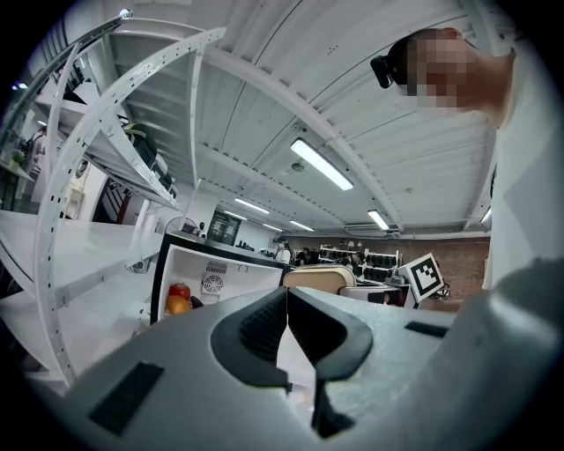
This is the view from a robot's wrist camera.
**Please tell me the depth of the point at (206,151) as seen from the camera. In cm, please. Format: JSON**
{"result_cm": 237.5}

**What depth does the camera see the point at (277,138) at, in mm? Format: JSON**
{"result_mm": 1862}

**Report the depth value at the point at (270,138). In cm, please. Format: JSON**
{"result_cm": 189.8}

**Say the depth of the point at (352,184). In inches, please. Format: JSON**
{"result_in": 75.2}

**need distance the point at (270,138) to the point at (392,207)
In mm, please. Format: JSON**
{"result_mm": 3017}

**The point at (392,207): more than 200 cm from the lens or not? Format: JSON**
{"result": true}

